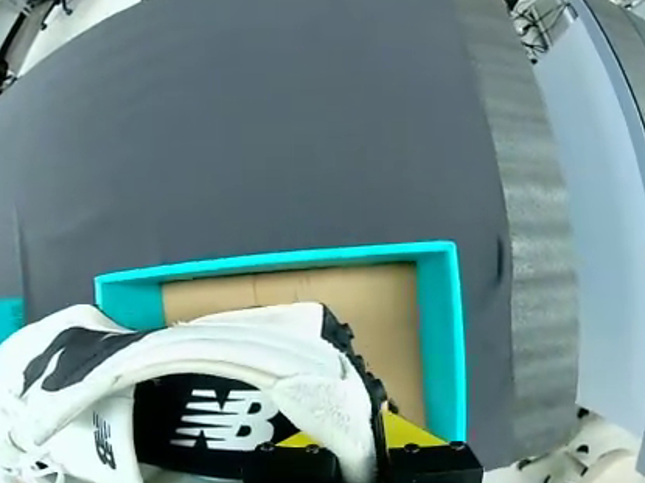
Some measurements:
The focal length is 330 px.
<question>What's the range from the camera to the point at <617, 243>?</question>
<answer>54.2 cm</answer>
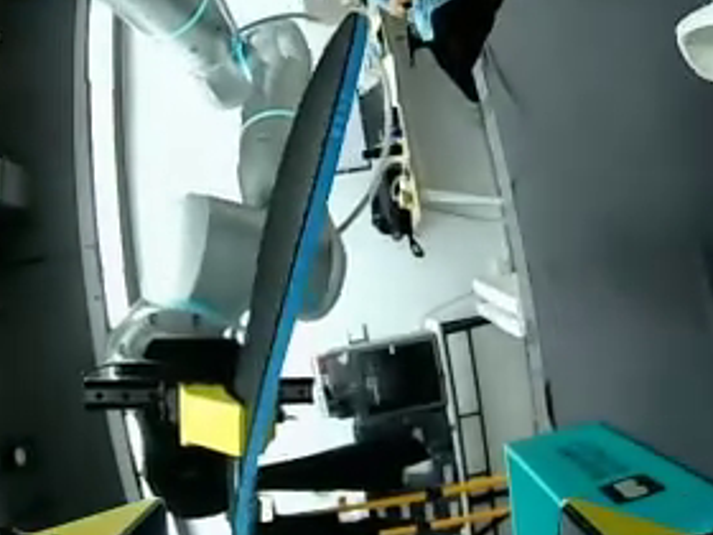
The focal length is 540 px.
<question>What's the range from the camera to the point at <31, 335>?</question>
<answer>291.2 cm</answer>
